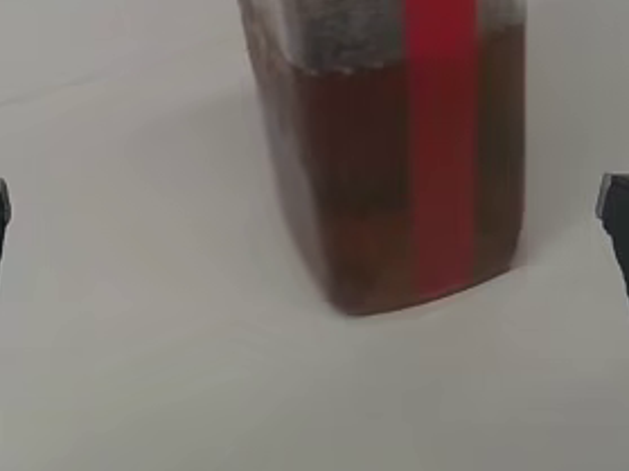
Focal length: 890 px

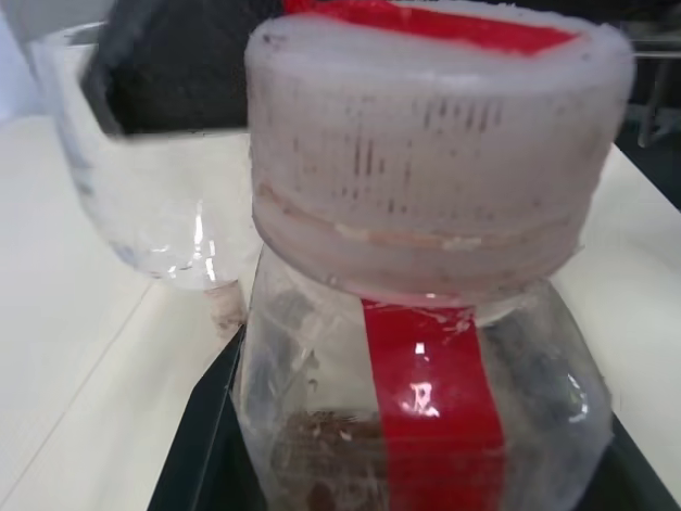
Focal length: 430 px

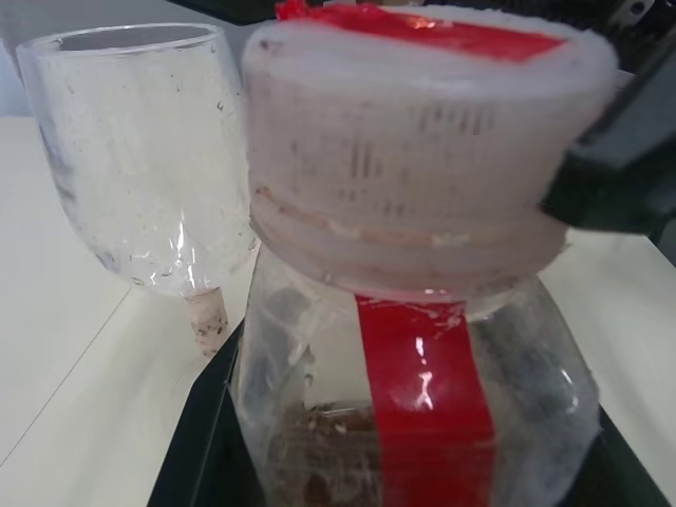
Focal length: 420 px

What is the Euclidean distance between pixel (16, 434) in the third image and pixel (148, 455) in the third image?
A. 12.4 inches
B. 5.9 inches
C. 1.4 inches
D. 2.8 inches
D.
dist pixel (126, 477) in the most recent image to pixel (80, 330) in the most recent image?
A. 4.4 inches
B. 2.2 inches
A.
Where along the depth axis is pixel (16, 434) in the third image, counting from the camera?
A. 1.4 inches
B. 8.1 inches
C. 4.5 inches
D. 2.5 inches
B.
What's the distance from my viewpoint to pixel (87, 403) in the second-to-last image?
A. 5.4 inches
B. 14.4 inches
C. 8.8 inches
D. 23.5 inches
C.
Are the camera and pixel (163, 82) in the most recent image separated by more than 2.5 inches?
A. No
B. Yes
B.
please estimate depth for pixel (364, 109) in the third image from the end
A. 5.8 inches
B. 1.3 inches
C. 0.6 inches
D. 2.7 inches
A.
